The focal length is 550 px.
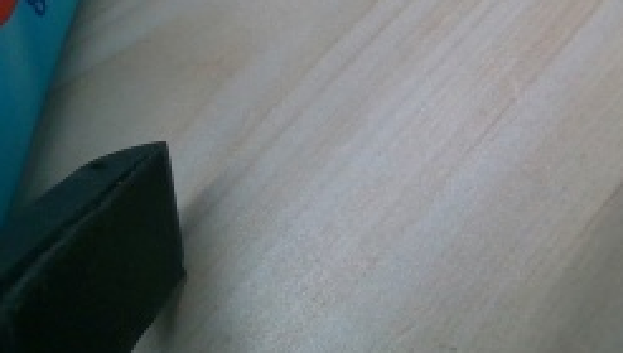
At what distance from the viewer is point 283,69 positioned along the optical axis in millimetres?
117

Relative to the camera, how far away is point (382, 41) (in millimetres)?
117

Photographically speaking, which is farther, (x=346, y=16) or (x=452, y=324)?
(x=346, y=16)

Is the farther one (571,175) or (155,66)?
(155,66)

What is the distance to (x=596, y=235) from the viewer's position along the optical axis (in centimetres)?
9.6

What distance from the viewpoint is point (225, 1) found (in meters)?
0.12

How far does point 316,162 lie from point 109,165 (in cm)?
4.0

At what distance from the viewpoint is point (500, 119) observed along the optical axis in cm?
10.6

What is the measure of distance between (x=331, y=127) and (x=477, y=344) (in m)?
0.05

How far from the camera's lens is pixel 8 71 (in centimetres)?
10.1

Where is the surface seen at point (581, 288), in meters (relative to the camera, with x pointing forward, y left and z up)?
(0.093, -0.048, -0.020)

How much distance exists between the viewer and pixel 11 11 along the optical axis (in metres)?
0.10

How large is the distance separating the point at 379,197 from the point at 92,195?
5.1cm

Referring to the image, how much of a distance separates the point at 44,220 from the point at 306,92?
2.34 inches

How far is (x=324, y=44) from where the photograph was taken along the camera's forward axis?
0.387 ft

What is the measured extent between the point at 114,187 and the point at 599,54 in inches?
3.83

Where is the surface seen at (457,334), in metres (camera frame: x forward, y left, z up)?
(0.093, -0.025, -0.027)

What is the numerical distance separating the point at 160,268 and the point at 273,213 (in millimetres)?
26

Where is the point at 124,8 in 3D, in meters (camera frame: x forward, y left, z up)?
(0.128, 0.042, 0.038)

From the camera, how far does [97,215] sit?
7.0cm
